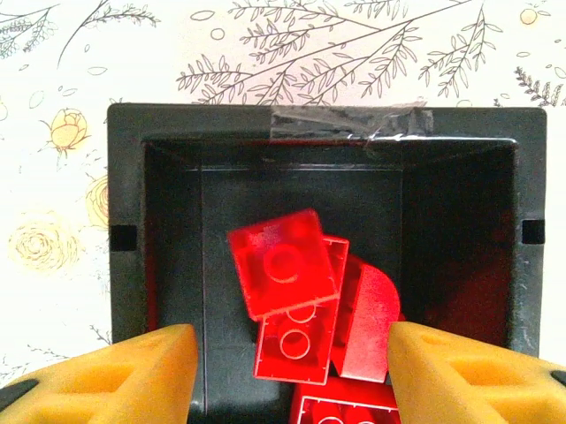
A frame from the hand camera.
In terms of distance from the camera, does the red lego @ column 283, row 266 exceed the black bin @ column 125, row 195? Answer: Yes
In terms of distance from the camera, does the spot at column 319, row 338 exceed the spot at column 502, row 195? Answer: Yes
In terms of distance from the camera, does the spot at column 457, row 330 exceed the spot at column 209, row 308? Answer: No
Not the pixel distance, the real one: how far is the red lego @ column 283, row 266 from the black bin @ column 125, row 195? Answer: It comes to 6.6 centimeters.
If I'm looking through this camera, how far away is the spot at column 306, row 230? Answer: It's 13.6 centimeters away.
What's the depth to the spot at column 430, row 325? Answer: Around 14.6 centimeters.
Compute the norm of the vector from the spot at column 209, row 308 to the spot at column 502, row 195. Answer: Around 13.1 centimeters.
